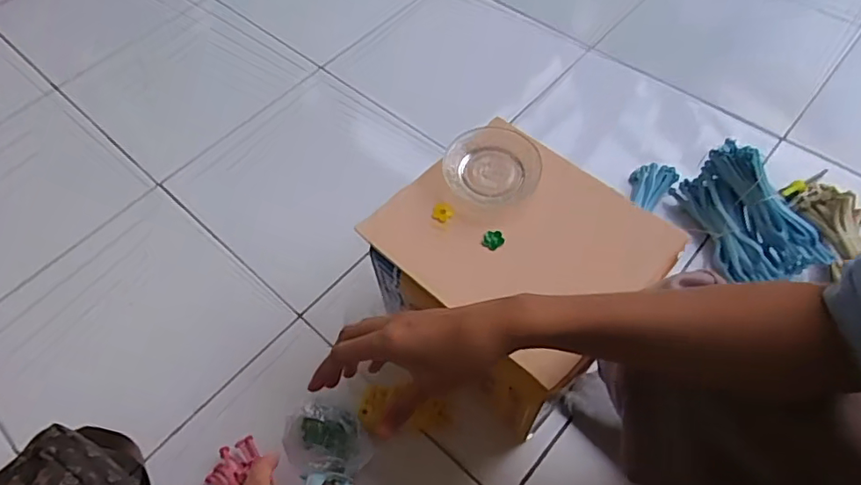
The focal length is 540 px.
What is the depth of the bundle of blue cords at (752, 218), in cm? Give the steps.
Edges: (708, 152), (800, 274)
Physical size ~ 22.8 cm
Apparent size = sqrt((800 - 708)**2 + (274 - 152)**2) = 153 px
Distance from the camera = focal length * physical size / apparent size = 540 * 22.8 / 153 = 80.5 cm
